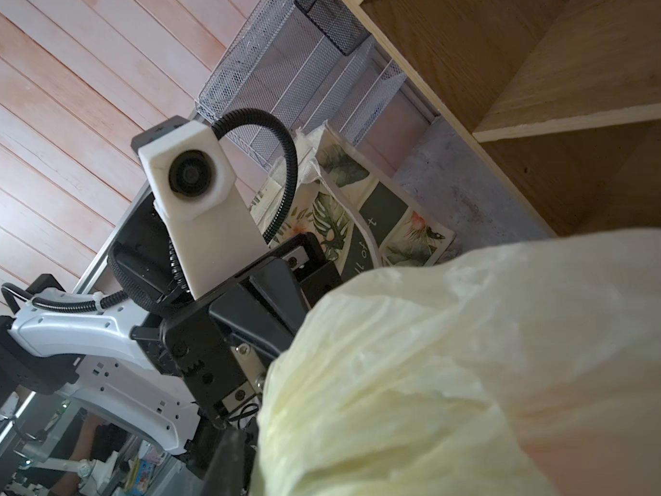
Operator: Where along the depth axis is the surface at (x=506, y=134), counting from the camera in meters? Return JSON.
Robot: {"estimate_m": 0.291}
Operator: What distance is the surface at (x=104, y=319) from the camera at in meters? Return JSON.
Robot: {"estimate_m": 0.283}
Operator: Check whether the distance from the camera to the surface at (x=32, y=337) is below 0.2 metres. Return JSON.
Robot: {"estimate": false}
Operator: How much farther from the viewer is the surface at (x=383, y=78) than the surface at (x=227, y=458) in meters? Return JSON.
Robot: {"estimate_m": 0.647}
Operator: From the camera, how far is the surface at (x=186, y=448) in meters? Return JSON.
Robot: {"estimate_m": 0.429}
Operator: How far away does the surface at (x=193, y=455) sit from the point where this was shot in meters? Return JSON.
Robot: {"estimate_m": 0.435}
